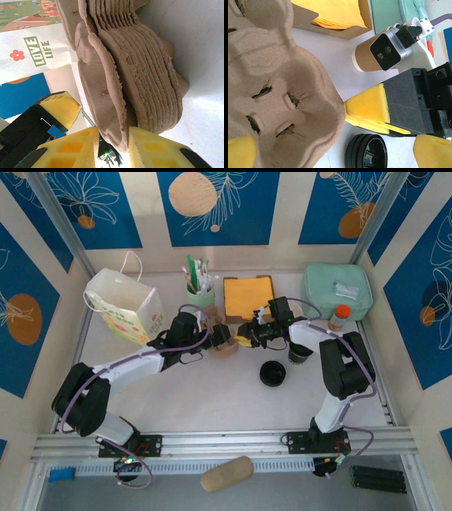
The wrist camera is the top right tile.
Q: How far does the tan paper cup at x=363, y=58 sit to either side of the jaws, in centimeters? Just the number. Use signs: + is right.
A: 6.3
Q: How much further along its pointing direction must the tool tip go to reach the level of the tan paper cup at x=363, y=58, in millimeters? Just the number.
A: 253
